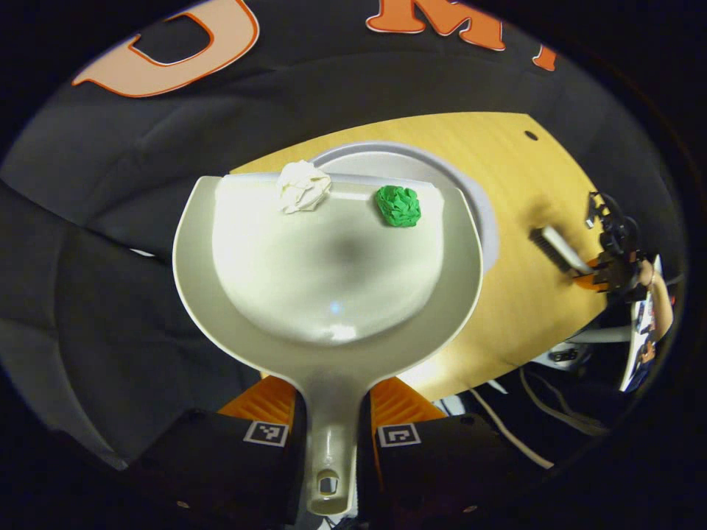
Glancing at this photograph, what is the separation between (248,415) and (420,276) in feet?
0.472

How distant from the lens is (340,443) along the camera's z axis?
83 mm

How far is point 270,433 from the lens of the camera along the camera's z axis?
5.8 centimetres

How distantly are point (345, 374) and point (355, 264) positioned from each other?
8.3 centimetres

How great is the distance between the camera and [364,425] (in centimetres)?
7.6

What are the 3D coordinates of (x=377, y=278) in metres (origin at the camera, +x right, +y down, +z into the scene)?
(0.017, 0.011, 0.161)

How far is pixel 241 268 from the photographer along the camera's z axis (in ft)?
0.496

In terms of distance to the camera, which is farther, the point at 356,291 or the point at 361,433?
the point at 356,291

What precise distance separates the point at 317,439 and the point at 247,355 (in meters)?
0.062

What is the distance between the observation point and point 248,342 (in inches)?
4.69

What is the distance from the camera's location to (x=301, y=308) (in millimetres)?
150

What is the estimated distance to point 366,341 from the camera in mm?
141

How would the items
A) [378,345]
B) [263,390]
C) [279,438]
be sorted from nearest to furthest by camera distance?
1. [279,438]
2. [263,390]
3. [378,345]

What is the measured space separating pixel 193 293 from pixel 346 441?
12.6 cm

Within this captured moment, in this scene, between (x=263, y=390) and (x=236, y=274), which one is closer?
(x=263, y=390)

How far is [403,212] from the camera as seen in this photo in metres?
0.157

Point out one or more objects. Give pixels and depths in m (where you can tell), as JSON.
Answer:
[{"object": "garbage bin", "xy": [418, 158]}, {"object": "green paper ball", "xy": [398, 206], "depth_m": 0.156}, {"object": "broom", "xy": [558, 251]}, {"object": "white paper ball", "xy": [303, 186]}, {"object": "dustpan", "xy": [330, 294], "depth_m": 0.155}, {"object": "desktop", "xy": [521, 199]}]

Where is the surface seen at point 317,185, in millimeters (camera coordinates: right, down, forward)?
(-24, -63, 155)
